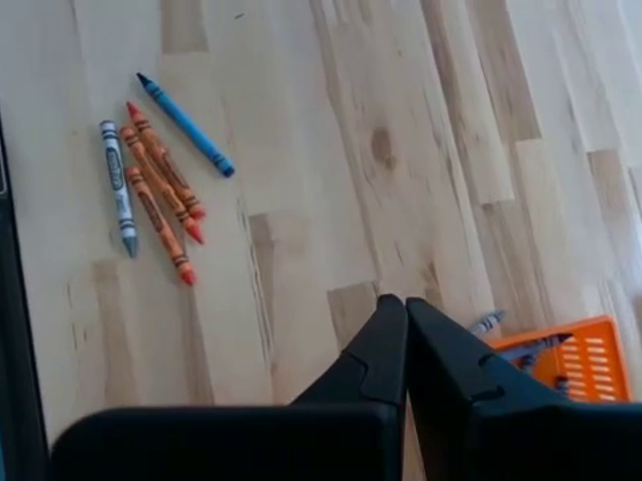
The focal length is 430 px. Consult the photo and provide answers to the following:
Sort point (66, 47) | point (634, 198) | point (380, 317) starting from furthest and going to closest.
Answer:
point (634, 198)
point (66, 47)
point (380, 317)

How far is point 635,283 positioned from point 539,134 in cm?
16.3

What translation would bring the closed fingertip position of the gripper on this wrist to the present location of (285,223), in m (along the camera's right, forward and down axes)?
(-0.047, 0.212, -0.031)

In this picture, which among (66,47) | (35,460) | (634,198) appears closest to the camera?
(35,460)

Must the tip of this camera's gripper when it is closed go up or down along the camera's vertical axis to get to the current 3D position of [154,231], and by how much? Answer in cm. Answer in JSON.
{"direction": "up", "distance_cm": 2.4}

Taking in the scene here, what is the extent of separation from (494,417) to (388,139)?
1.020ft

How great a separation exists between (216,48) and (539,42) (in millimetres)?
290

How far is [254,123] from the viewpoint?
32.6 cm

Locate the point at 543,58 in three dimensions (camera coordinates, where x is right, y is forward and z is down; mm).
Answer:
(208, 383, -171)

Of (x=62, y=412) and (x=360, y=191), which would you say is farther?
(x=360, y=191)

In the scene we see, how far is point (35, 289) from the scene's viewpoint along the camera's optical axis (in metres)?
0.29

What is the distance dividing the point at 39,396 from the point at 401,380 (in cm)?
28.8

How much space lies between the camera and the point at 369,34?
1.163 ft

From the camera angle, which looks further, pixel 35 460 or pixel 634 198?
pixel 634 198

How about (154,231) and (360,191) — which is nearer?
(154,231)

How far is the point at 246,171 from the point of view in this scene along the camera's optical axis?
0.32 meters

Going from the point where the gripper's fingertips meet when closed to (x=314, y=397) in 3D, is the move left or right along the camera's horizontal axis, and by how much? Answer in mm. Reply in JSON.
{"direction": "left", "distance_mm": 23}

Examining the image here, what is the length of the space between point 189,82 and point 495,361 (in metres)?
0.31

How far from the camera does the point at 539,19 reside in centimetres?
38.9

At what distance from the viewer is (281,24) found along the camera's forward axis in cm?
34.2

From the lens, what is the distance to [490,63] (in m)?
0.37

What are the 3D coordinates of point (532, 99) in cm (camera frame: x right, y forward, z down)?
(19.2, 37.4, -12.8)

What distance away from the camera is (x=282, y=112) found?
33.1cm

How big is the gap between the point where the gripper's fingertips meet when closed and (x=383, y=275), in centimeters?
22.0

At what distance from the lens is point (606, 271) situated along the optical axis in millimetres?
361

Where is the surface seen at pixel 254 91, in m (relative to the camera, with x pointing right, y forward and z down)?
(-0.048, 0.330, -0.111)

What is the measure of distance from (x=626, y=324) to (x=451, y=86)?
26.1cm
